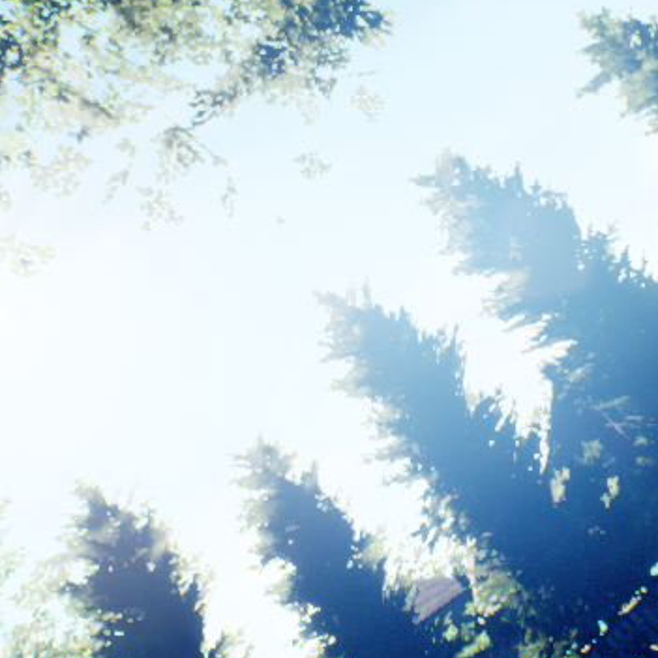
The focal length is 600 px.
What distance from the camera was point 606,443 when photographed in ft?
127

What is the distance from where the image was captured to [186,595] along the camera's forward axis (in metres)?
18.6

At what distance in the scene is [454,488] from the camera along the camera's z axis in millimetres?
15474

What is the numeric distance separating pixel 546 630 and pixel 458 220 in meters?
9.77

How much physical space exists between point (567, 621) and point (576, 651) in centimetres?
61

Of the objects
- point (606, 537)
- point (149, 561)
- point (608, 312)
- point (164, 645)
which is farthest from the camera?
point (149, 561)

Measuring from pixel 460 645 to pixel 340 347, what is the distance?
8.23 meters

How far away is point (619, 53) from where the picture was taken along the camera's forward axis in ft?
50.2

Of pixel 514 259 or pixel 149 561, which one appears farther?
pixel 149 561

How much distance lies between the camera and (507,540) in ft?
46.5

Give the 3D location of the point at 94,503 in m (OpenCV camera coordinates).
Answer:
(-7.06, 5.25, 20.92)

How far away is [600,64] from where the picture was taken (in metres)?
15.7

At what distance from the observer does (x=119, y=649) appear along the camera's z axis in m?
18.9

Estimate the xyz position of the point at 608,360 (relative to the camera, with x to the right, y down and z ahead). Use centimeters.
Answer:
(632, 69, 1283)

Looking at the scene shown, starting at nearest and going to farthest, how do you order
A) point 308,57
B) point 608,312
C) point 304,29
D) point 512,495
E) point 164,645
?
point 304,29 → point 308,57 → point 608,312 → point 512,495 → point 164,645

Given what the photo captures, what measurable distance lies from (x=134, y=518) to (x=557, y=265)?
1577cm

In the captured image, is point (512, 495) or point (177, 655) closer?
point (512, 495)

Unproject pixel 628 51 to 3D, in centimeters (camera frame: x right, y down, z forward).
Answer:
(852, -789, 1517)

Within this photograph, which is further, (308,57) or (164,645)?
(164,645)

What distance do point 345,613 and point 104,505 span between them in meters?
8.87

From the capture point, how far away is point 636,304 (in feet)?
40.3

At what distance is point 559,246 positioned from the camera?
1482cm

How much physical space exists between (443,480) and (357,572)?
11.4 feet
